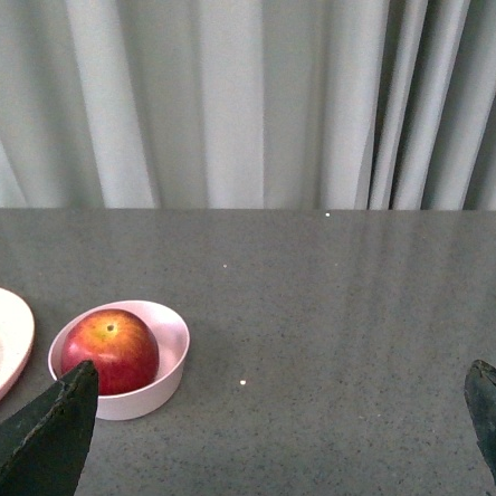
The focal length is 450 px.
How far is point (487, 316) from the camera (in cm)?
48.9
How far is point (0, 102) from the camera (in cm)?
63.3
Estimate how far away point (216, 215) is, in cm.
70.8
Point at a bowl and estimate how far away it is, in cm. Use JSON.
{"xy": [167, 324], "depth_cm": 42.1}
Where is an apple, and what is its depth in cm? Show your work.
Location: (112, 337)
Edge pixels: (62, 351), (158, 351)
Span in pixels = 158 - 62 = 96 px
Real span: about 7.7 cm
Distance = focal length * real span / span in pixels = 450 * 7.7 / 96 = 36.1 cm
